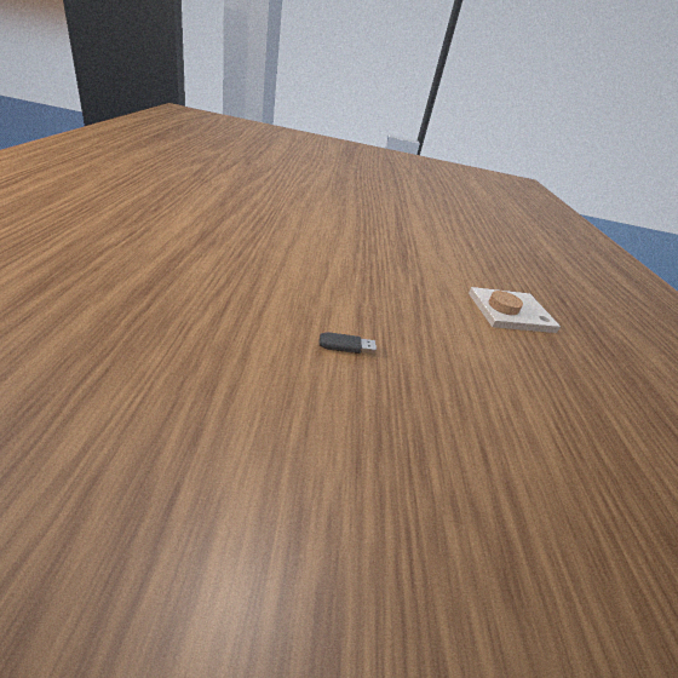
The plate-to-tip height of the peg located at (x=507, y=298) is 0.9 cm.
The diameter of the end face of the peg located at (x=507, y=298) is 3.1 cm.
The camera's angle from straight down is 54°.
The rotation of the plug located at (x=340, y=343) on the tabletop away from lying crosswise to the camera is 1°.
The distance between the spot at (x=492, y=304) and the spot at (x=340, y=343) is 18.0 cm.
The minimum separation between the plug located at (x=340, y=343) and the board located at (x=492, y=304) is 13.4 cm.
